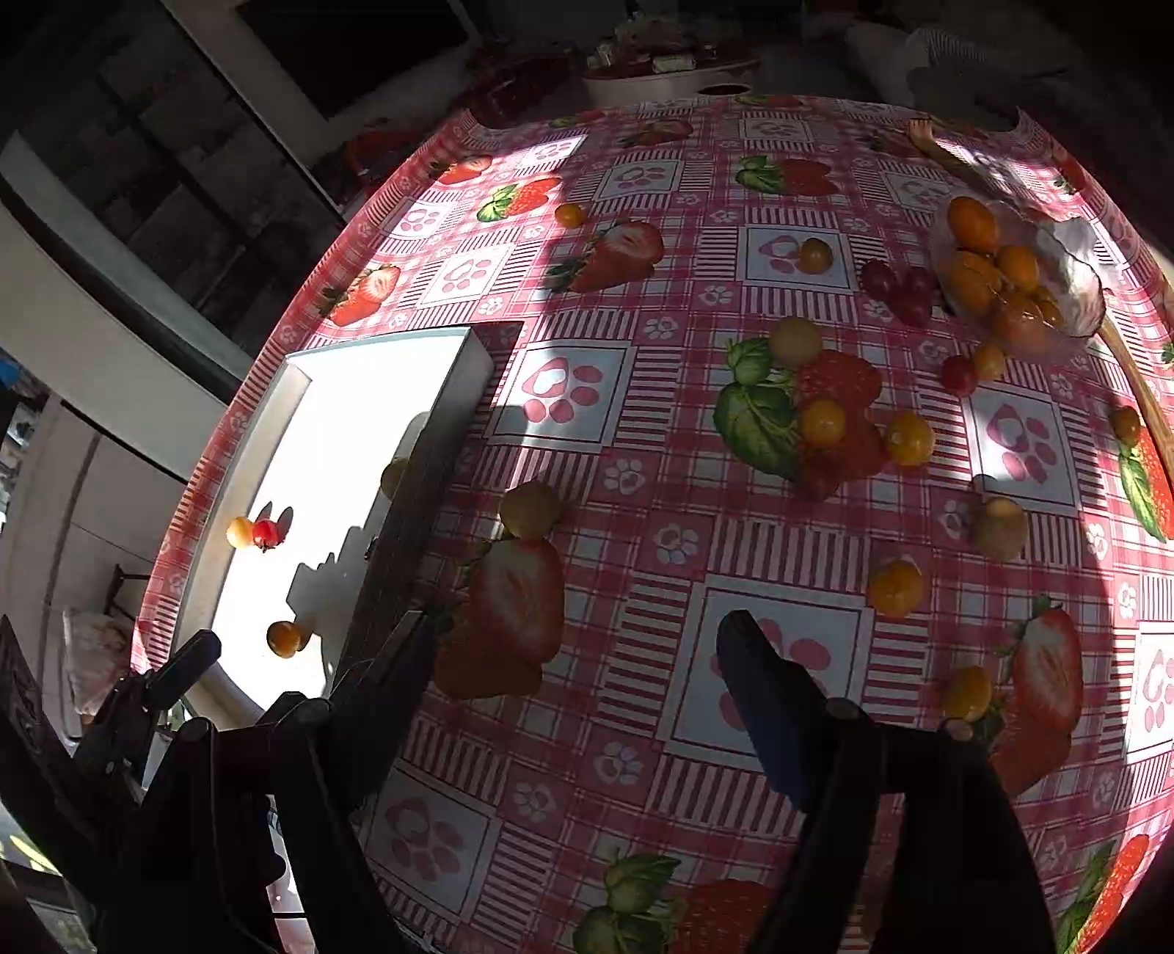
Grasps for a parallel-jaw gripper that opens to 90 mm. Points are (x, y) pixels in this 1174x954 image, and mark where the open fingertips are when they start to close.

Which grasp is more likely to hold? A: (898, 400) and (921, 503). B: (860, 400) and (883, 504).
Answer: A

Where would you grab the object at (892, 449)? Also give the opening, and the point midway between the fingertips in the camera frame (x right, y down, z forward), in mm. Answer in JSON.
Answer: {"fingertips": [[890, 504], [924, 407]], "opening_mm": 57, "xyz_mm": [146, -21, 157]}

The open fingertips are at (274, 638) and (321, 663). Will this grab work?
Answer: Yes

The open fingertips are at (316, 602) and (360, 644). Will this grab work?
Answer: No

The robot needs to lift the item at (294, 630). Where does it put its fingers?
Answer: [[293, 677], [304, 608]]

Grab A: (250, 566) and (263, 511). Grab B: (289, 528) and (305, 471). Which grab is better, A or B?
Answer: A

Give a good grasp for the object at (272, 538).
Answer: [[256, 567], [269, 511]]

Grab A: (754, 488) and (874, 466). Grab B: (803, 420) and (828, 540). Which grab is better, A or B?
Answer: A

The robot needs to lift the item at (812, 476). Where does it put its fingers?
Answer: [[774, 467], [858, 499]]

